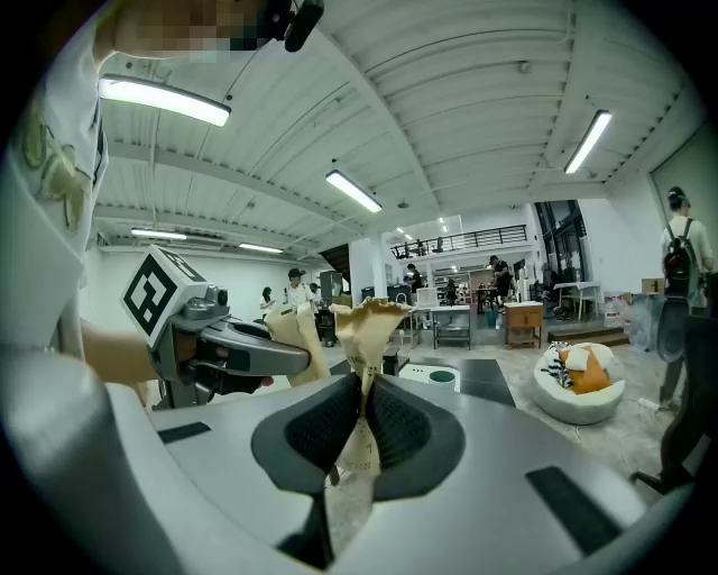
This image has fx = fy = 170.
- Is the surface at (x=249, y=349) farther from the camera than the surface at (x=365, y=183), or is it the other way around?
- The surface at (x=365, y=183).
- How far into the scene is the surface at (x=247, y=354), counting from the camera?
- 0.13 m.
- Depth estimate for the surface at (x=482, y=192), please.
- 2.71 m.
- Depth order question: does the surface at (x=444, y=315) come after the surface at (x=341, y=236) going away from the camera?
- Nope.
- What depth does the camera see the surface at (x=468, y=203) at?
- 3.03 m.
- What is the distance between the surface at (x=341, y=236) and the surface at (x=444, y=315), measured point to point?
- 3.36 m.
